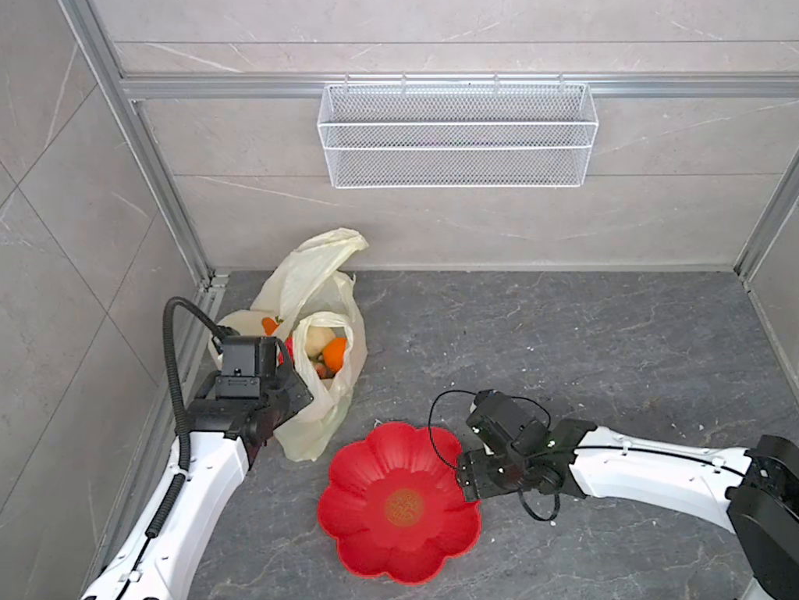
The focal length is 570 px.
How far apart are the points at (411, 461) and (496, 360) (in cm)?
26.0
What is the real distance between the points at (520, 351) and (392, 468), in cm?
33.5
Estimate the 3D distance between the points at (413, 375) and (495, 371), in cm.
15.5
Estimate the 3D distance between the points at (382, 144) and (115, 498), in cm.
74.2
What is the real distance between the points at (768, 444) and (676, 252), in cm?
81.3
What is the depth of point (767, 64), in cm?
92.0
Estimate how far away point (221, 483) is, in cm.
52.9
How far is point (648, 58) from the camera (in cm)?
91.2
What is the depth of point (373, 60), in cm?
91.4
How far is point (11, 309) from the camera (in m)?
0.729
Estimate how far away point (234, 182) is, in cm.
109.3
